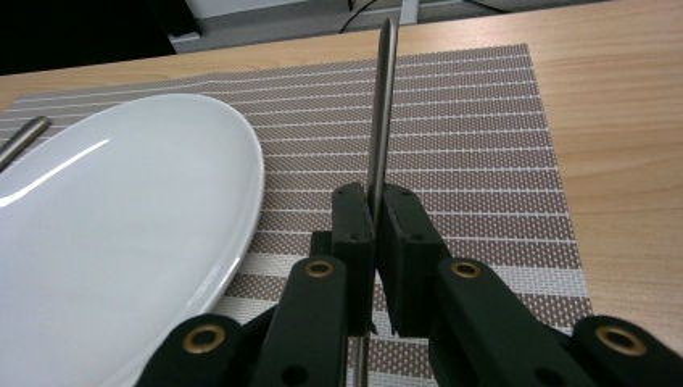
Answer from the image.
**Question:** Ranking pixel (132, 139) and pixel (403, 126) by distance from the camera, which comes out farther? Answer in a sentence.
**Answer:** Pixel (132, 139), it's more distant.

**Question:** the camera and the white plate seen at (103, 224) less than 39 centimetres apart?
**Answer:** Yes.

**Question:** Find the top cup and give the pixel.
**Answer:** I can't see the top cup here.

